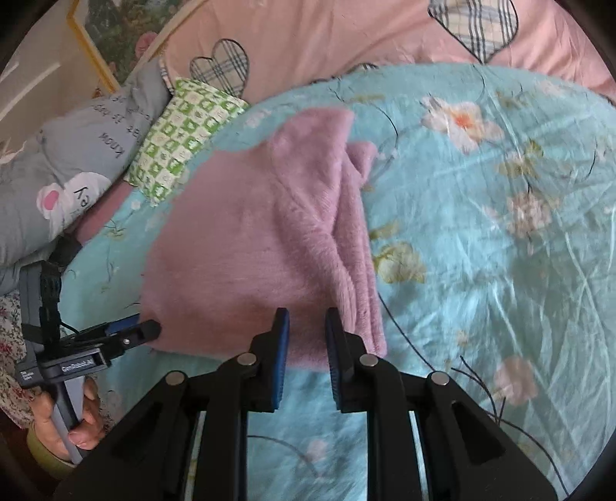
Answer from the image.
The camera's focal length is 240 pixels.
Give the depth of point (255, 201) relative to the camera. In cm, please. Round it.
Relative to the camera, point (255, 201) sits at a depth of 19 centimetres.
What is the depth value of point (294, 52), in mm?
In camera coordinates, point (294, 52) has a depth of 351 millimetres.
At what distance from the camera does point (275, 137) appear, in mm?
Point (275, 137) is at a depth of 241 millimetres.
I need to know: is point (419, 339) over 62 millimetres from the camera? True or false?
True.
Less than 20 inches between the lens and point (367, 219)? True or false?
True.
